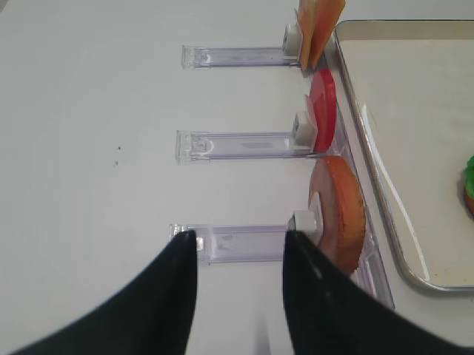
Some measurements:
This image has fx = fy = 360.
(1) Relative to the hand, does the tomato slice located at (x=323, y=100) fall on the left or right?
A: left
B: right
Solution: B
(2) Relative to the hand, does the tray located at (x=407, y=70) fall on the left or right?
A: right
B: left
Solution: A
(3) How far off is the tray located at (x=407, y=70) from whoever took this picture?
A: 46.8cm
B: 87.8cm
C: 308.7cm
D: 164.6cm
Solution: A
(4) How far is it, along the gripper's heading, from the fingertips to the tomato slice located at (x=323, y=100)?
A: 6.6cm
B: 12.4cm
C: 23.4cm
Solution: C
